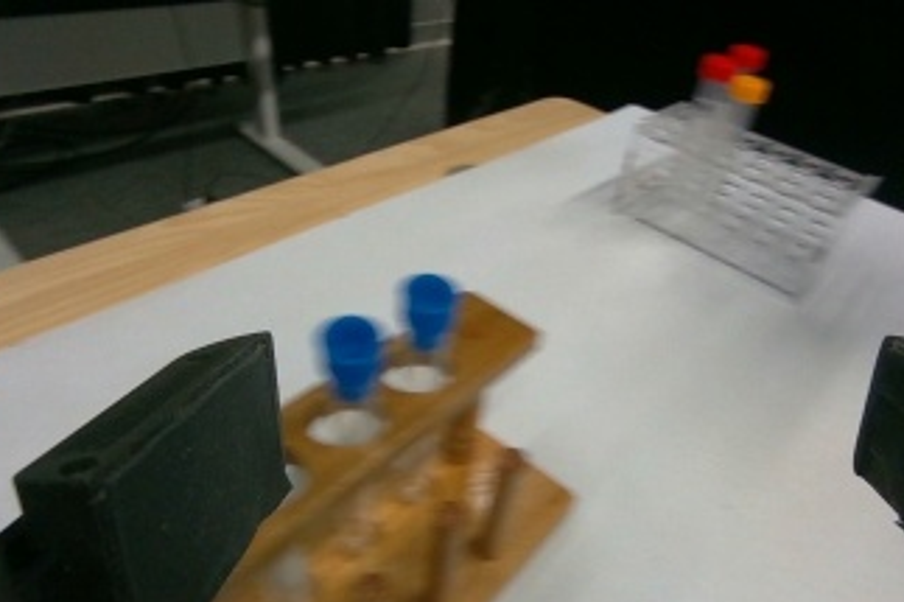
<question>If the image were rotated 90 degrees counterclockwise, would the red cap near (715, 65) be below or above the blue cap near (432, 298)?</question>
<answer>Above</answer>
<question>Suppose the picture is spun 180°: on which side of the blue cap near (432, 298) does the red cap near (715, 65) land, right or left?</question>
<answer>Left</answer>
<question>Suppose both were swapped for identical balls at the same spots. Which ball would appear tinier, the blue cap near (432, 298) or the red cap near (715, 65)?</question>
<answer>The red cap</answer>
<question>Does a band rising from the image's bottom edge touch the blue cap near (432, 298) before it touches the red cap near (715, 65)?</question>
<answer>Yes</answer>
